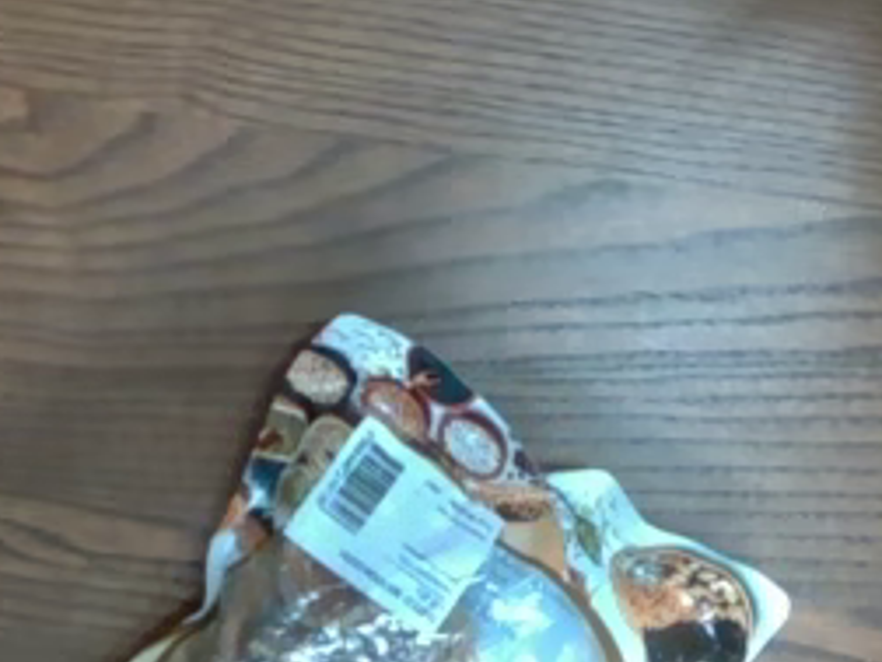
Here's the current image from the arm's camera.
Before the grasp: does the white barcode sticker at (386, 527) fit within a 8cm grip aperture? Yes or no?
yes
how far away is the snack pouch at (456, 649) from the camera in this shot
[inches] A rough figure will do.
Looking through the camera, the snack pouch at (456, 649) is about 12in away.
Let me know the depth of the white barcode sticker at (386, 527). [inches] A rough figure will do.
Measured from the camera, the white barcode sticker at (386, 527) is 12in away.
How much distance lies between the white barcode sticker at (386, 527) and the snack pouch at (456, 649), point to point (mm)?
The distance of the white barcode sticker at (386, 527) from the snack pouch at (456, 649) is about 37mm.
